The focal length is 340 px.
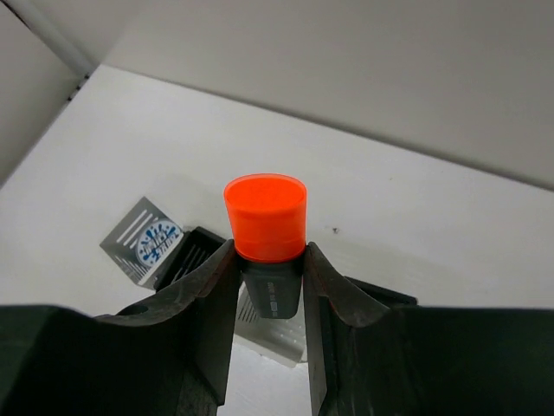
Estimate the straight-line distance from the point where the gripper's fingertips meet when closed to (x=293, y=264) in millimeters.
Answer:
22

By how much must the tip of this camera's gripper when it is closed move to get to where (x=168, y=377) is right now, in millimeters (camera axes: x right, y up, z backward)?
(-14, -10, 92)

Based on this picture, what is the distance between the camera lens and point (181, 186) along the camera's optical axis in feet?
1.699

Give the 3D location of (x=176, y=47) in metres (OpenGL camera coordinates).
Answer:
(-0.162, 0.236, -0.503)

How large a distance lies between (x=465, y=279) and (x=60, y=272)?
554 mm

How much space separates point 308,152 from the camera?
0.495 meters

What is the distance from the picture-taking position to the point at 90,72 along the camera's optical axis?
0.711 meters

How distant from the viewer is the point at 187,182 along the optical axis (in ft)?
1.701

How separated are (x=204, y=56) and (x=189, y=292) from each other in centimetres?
47.8

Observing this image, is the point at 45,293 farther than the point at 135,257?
Yes

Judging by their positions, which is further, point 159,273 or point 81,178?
point 81,178

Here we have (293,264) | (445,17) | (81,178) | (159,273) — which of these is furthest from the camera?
(81,178)

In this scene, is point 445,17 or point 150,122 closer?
point 445,17

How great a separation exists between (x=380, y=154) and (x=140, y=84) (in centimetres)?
45.8

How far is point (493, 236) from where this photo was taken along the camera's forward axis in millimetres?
398

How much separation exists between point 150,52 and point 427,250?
51.5 centimetres

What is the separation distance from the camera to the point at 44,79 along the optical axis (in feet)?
2.140

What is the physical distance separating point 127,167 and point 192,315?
542 mm

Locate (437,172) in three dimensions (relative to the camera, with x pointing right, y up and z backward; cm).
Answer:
(20.0, 4.3, -44.3)

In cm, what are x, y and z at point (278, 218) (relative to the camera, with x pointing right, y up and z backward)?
(-0.2, -0.4, -11.3)

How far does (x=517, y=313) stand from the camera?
34 mm

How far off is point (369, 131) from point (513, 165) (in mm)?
181

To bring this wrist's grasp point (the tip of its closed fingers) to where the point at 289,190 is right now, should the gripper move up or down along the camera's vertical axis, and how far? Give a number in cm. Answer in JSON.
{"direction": "up", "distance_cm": 2.4}

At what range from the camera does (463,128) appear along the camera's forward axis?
385 millimetres

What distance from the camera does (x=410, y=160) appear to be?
1.500 ft

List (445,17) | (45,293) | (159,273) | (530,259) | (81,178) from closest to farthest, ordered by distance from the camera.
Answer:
(445,17)
(159,273)
(530,259)
(45,293)
(81,178)

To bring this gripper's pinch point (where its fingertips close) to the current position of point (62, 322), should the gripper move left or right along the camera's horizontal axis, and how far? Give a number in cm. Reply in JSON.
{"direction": "left", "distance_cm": 1.6}
